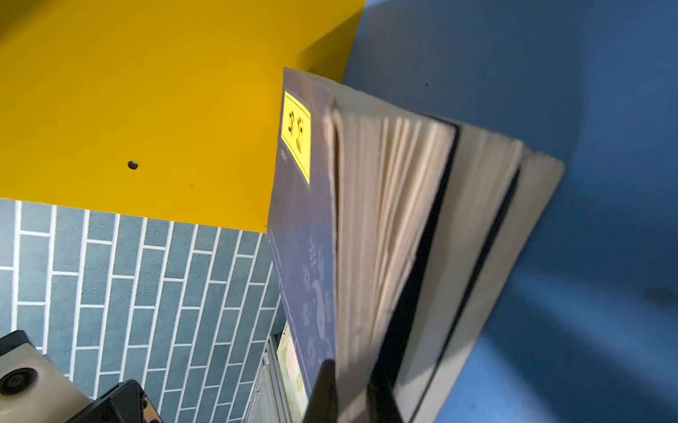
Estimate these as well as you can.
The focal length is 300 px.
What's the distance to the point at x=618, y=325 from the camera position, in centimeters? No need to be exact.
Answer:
7
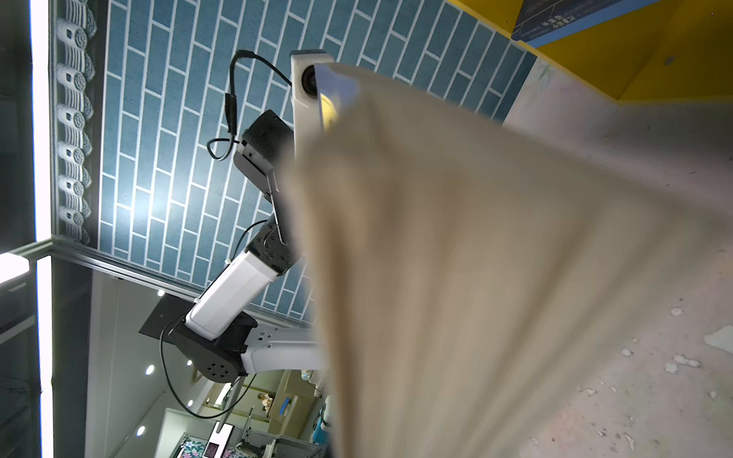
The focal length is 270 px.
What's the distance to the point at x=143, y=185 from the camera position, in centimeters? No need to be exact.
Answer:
67
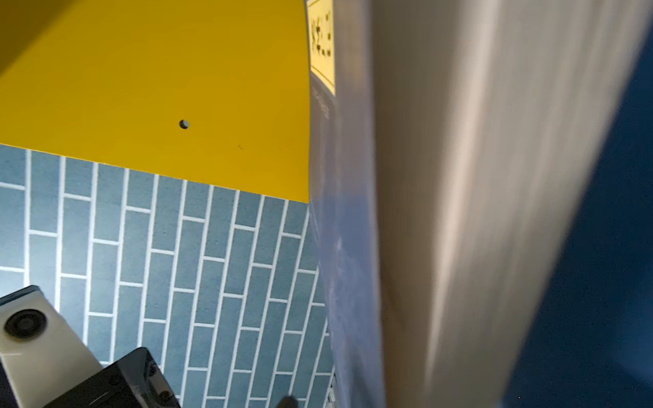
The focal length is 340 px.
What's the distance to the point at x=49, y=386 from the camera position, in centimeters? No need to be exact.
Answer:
27
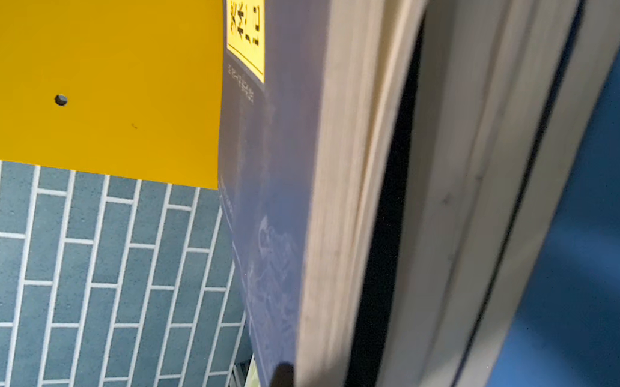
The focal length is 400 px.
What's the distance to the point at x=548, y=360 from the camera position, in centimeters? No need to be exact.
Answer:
10
